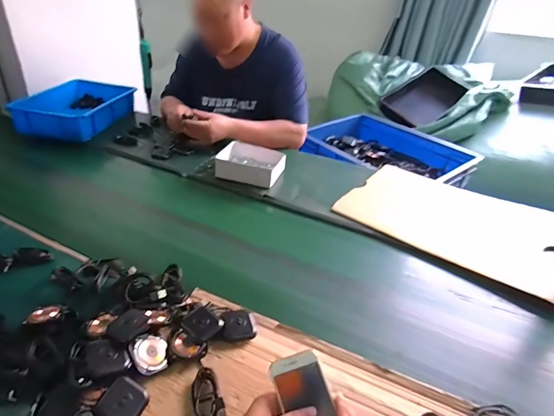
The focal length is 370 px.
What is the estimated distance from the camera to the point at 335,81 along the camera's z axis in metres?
2.082

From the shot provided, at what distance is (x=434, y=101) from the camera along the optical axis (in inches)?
83.22

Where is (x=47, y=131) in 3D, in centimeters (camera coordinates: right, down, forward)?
(-74.8, -25.0, 112.9)

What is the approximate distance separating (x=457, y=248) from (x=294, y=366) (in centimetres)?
62.7

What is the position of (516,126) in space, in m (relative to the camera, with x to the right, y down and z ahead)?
(1.174, -0.403, 1.930)

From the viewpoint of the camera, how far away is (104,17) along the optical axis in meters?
1.291

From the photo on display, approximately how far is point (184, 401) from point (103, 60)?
4.422ft

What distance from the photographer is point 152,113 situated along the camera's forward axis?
1.393 meters

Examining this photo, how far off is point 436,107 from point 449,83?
132mm

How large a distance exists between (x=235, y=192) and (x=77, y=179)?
64.3cm

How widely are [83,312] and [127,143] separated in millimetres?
726

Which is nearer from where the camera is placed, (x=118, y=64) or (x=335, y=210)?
(x=335, y=210)

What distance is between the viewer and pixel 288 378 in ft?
1.528

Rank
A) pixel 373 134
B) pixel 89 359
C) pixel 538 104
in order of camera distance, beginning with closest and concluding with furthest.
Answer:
pixel 89 359
pixel 373 134
pixel 538 104

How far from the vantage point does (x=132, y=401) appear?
0.484 meters

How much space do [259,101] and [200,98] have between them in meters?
0.256

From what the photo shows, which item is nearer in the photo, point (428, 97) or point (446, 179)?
point (446, 179)

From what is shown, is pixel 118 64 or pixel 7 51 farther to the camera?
pixel 118 64

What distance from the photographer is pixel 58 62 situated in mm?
1303

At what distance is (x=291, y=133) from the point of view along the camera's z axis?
1.222 m

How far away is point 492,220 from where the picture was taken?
101.6cm

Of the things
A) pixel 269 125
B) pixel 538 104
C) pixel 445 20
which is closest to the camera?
pixel 269 125

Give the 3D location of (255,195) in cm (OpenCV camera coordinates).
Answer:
(-6.3, -3.5, 100.6)
